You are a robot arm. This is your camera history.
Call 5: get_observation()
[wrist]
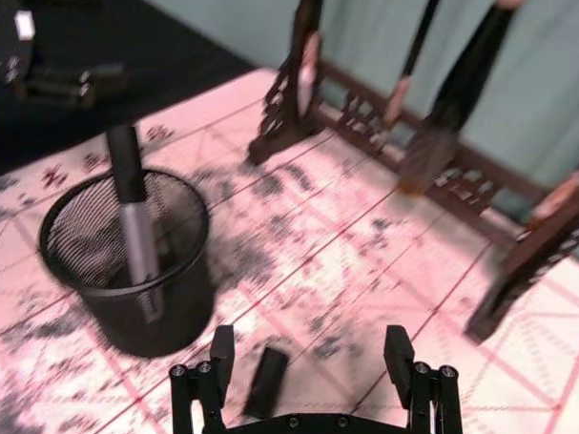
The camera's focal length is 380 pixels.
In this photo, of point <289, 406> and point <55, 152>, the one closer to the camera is point <289, 406>.
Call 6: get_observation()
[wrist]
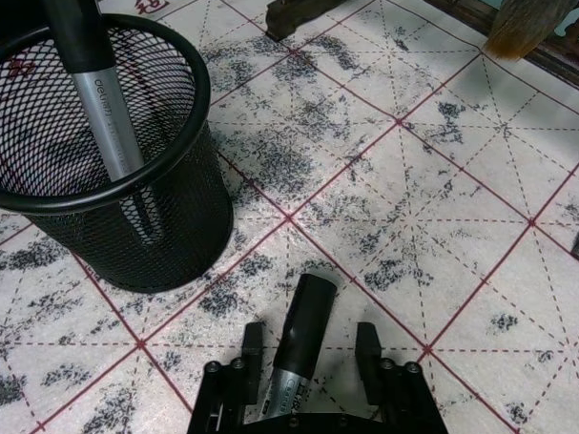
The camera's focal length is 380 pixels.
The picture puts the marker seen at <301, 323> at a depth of 6.7 inches.
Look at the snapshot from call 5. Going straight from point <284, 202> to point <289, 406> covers 7.7 inches.
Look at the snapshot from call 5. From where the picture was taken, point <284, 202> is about 15.3 inches away.
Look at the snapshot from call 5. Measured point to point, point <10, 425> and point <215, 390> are 7.8 inches apart.
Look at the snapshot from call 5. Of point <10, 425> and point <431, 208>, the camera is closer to point <10, 425>.
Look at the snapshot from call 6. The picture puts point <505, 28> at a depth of 7.1 inches.
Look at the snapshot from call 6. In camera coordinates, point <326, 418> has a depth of 4.0 inches.
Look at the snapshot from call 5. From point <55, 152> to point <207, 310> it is 10.2 inches.
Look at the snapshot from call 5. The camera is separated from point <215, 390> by 5.0 inches.
